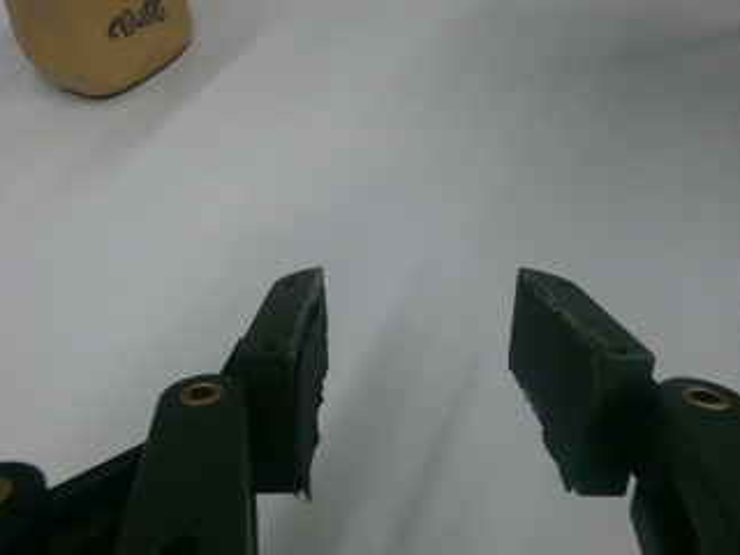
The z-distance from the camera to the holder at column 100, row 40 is 0.232 m.
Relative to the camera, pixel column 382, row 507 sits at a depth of 0.163 m.
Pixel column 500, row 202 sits 0.228 m from the camera.
